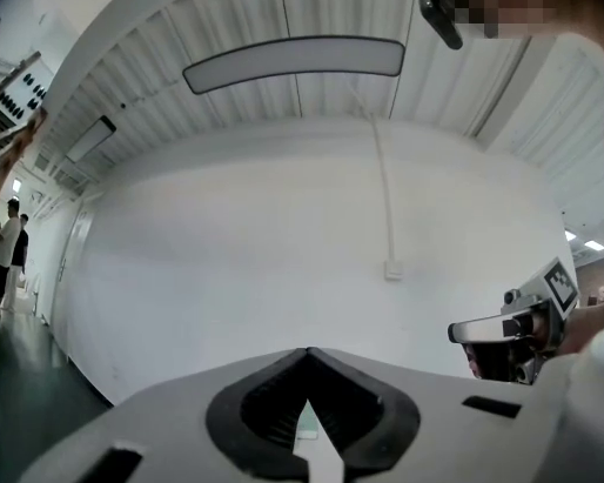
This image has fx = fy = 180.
which one closer to camera, pixel column 242, row 151 or pixel column 221, row 222?
Answer: pixel column 221, row 222
If you measured from the camera, would pixel column 396, row 263 or pixel column 317, row 213 be closer?
Answer: pixel column 396, row 263
Say the depth of pixel column 418, row 233.
Answer: 842 mm
Camera-to-pixel column 435, row 262 range?
Answer: 768 mm
What's the camera depth reading for pixel column 364, row 219?
Answer: 916 mm
Roughly how far is pixel column 242, row 151 from pixel column 221, row 222 in the actual scene?
Answer: 649 mm
Distance, pixel column 435, row 262 to pixel column 364, row 219?
Answer: 433 mm
